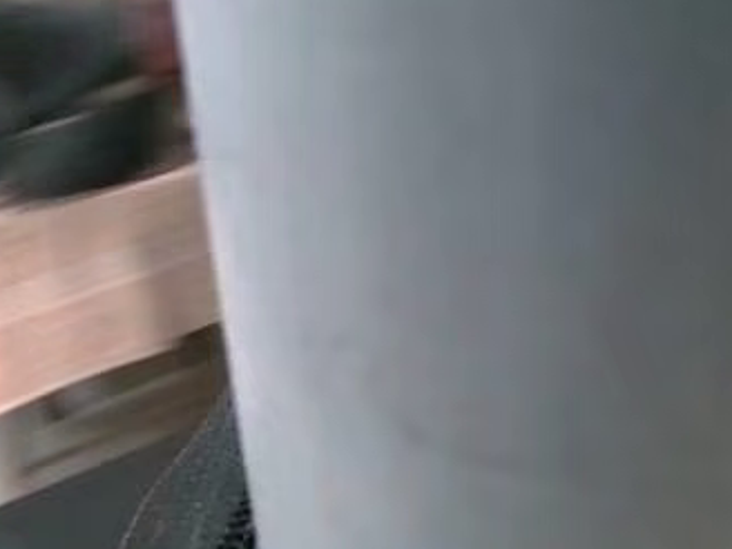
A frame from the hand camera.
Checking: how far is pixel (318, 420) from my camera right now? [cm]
6.2 centimeters

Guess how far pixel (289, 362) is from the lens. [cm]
6.2 centimeters

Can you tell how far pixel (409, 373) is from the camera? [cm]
5.5 centimeters

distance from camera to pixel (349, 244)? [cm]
5.4 centimeters

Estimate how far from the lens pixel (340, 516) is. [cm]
6.3 centimeters

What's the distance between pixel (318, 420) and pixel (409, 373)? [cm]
1.0 centimeters

